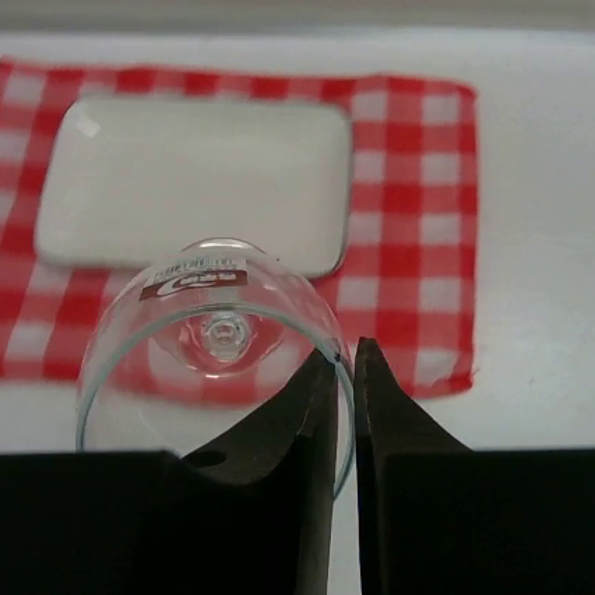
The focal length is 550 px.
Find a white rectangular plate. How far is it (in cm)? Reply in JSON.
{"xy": [152, 175], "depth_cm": 48.3}
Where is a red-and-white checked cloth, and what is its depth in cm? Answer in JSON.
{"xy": [7, 314], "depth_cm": 44.1}
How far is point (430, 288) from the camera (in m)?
0.44
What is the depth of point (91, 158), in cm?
46.9
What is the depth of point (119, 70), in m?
0.52
